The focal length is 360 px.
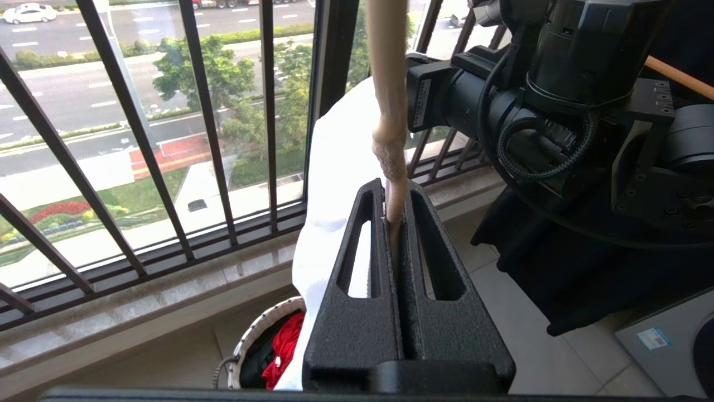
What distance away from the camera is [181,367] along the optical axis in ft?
3.99

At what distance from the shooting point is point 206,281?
1132mm

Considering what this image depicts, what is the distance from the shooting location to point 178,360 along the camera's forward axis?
1222 mm

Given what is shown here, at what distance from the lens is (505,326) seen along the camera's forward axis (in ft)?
4.81

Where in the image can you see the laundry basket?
[250,340]

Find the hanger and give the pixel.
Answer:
(387, 83)

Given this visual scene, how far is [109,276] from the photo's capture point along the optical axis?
1.04 metres

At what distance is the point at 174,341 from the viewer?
124.2 cm

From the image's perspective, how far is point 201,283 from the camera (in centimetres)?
112.4

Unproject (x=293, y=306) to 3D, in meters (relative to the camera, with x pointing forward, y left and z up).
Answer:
(1.020, 0.184, -0.274)

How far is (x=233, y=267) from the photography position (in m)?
1.18
